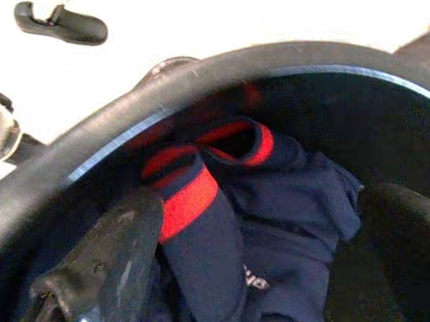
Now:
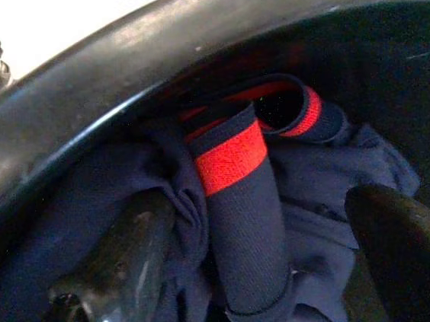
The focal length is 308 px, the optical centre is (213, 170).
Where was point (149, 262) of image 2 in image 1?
on the gripper
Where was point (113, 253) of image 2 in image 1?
on the gripper
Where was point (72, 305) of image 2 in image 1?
on the gripper
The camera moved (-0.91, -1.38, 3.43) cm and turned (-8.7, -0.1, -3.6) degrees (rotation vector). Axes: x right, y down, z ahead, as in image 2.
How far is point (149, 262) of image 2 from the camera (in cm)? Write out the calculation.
Same point in image 1: it moves with the camera, so can't triangulate
Estimated depth ~ 7.0 cm
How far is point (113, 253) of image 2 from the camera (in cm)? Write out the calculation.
Same point in image 1: it moves with the camera, so can't triangulate
Estimated depth ~ 6.4 cm
